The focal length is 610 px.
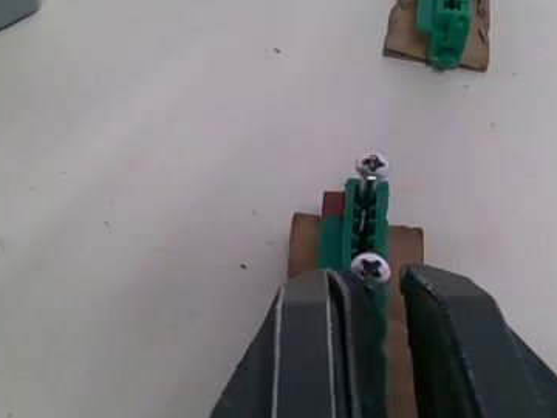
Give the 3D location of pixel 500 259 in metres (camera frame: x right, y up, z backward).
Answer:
(0.045, -0.010, -0.122)

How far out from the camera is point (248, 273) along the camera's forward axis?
4.75 inches

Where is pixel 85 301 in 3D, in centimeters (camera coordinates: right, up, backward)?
(-3.6, -1.8, -11.6)

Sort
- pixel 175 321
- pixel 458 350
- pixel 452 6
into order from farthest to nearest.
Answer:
1. pixel 452 6
2. pixel 175 321
3. pixel 458 350

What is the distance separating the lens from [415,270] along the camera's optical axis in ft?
0.32

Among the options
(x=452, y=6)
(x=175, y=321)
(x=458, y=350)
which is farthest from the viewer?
(x=452, y=6)

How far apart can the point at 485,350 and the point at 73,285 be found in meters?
0.08

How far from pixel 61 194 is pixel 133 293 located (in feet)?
0.10

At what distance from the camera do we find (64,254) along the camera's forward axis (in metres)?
0.12

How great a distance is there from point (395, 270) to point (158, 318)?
0.151ft

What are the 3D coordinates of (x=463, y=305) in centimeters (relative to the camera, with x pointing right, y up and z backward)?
(2.3, -1.2, -7.5)

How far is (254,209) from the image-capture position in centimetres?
13.0

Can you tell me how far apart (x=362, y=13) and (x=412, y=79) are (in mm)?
27

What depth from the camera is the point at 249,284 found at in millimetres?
119

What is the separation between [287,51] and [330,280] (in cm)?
7.8

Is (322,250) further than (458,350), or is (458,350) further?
(322,250)

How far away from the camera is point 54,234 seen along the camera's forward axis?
4.92 inches

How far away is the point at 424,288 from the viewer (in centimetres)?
8.5

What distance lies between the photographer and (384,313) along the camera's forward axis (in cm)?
10.5

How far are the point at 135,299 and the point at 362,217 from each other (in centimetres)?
4.7

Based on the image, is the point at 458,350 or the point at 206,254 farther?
the point at 206,254

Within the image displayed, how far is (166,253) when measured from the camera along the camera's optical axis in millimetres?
123

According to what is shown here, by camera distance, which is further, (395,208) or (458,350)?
(395,208)
